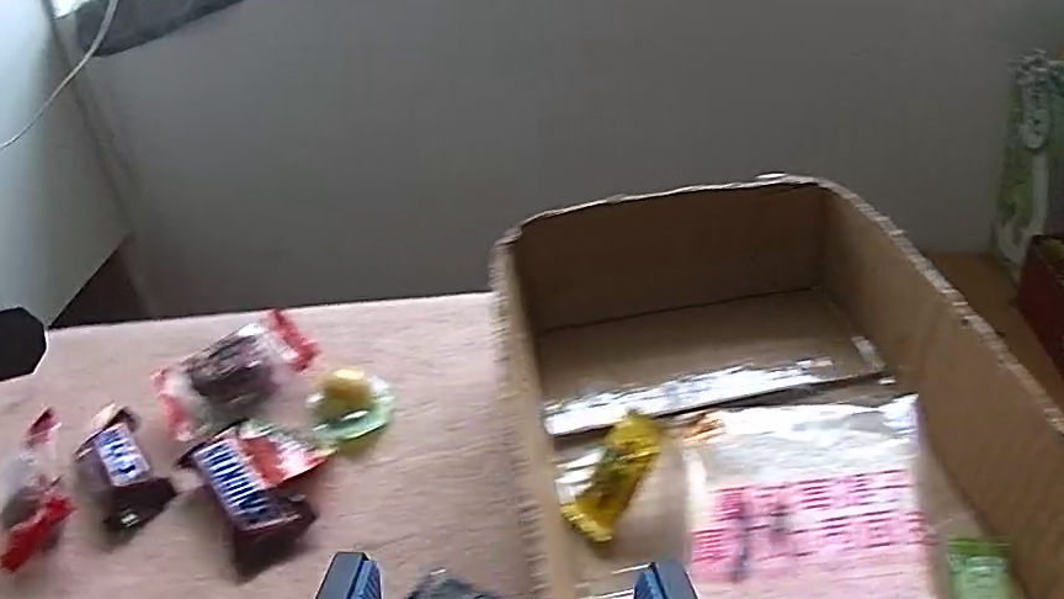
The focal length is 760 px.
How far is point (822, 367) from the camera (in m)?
0.324
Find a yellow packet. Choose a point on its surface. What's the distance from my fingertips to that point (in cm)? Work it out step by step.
Where the fingertips would meet: pixel (505, 594), depth ≈ 12.9 cm
Yellow packet: pixel (607, 492), depth ≈ 27.5 cm
Ahead = object depth - fingertip depth = 27.5 - 12.9 = 14.6 cm
Right of the fingertips ≈ 3.9 cm
Down from the fingertips ≈ 0.3 cm
Total distance = √(ahead² + right² + down²) = √(14.6² + 3.9² + 0.3²) = 15.1 cm
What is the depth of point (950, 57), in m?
0.663
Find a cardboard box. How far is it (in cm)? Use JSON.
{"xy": [765, 264], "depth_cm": 36.7}
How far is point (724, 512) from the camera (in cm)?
23.0
